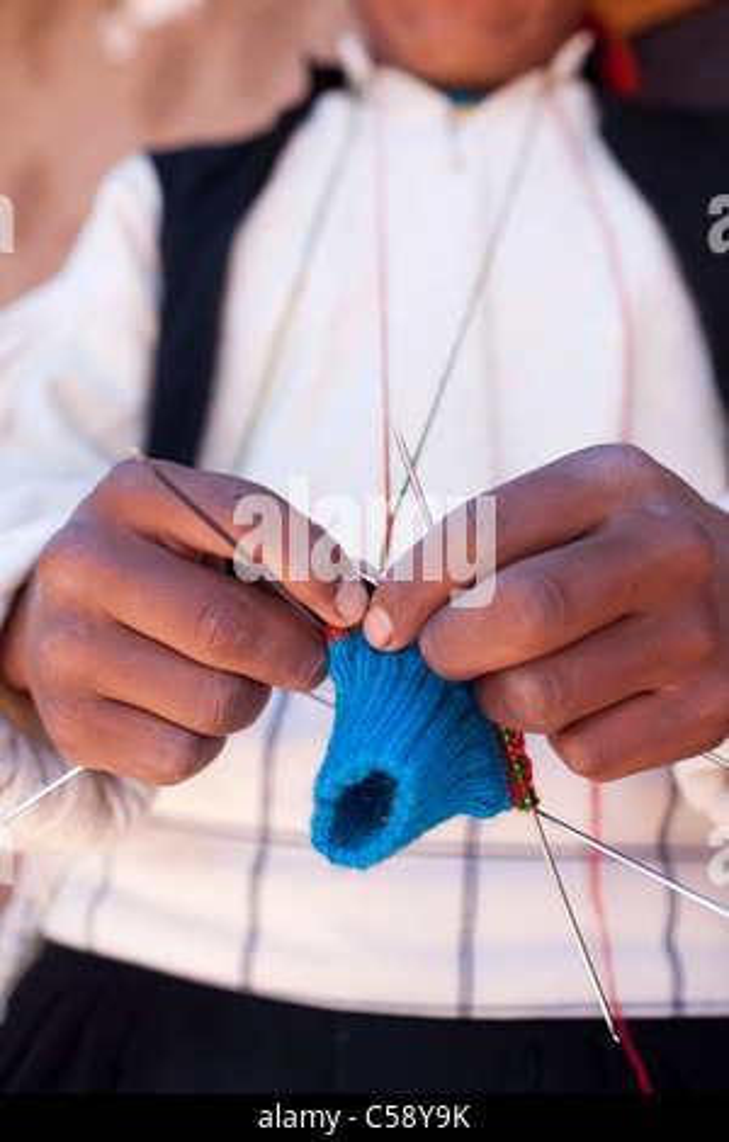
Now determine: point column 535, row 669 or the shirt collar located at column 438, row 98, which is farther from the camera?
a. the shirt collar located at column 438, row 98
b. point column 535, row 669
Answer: a.
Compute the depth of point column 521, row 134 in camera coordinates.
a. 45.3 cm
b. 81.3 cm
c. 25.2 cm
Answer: b.
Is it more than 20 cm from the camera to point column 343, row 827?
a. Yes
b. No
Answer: a.
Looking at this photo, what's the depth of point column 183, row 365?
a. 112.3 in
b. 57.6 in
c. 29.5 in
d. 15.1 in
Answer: c.
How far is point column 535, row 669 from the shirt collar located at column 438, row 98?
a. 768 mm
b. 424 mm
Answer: b.
